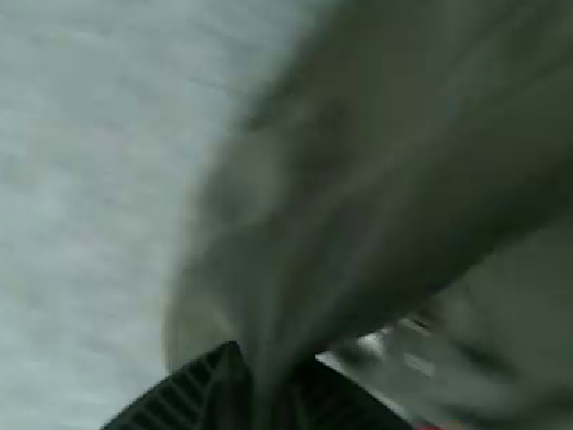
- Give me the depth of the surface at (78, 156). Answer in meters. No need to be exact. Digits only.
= 0.29
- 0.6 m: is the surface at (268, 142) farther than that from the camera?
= No.
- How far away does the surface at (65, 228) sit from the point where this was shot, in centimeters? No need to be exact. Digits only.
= 30
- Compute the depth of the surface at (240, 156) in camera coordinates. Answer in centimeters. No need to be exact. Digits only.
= 25
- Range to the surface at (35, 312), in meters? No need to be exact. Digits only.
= 0.31
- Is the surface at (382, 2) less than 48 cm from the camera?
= Yes.
